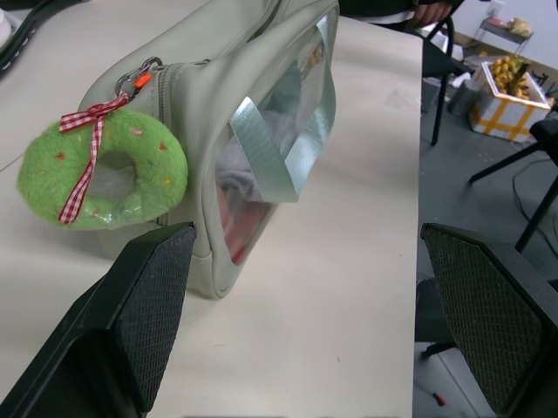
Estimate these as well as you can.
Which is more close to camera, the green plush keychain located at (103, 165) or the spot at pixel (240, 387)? The green plush keychain located at (103, 165).
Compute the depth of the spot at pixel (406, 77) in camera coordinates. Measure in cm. 58.6 centimetres.
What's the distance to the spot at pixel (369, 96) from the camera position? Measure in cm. 50.8 centimetres.
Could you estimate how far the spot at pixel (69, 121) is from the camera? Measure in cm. 14.7 centimetres.
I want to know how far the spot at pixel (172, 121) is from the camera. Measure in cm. 16.7 centimetres.
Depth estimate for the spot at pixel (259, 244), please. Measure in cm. 29.4 centimetres.
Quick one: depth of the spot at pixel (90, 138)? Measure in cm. 14.9 centimetres.
